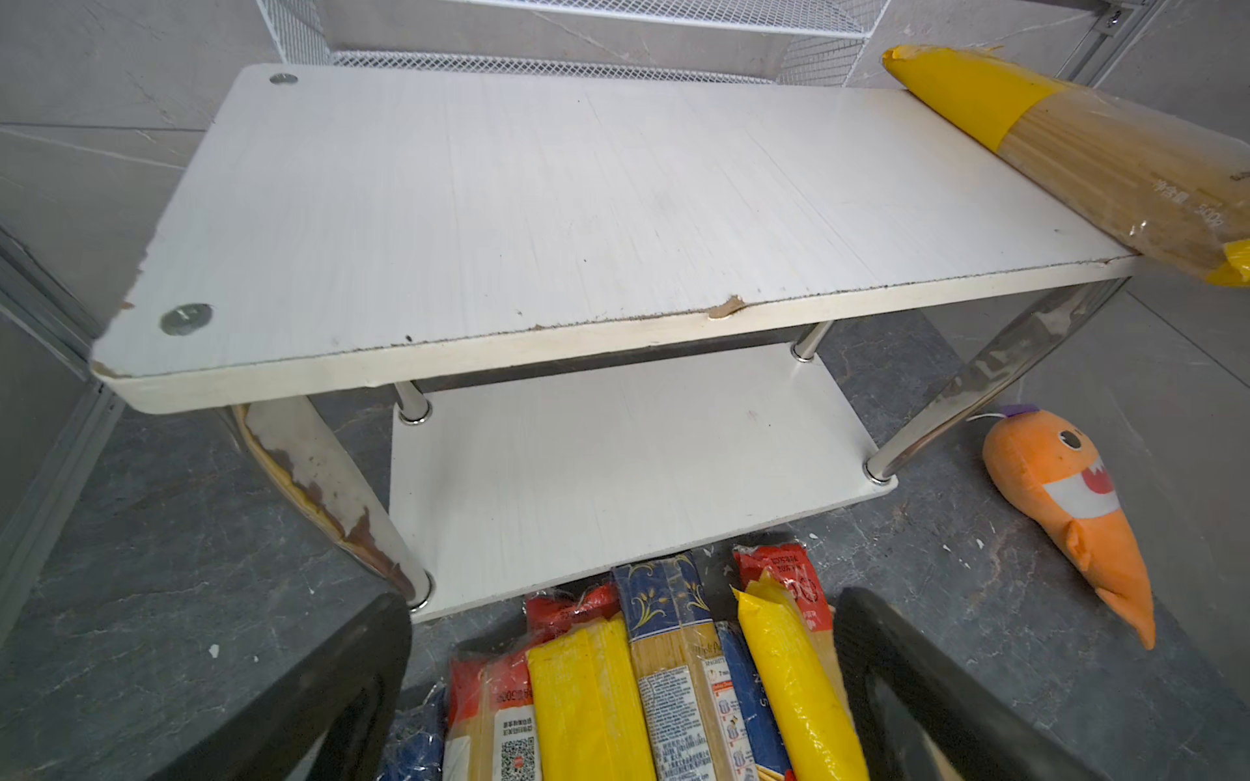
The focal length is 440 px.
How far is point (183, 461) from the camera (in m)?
0.44
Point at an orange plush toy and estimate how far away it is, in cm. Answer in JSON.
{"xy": [1043, 462], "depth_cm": 48.5}
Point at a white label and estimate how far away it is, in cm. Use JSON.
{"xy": [713, 665], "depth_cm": 34.5}
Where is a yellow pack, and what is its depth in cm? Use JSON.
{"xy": [588, 706], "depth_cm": 32.0}
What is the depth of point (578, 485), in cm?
41.5
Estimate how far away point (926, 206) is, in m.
0.23
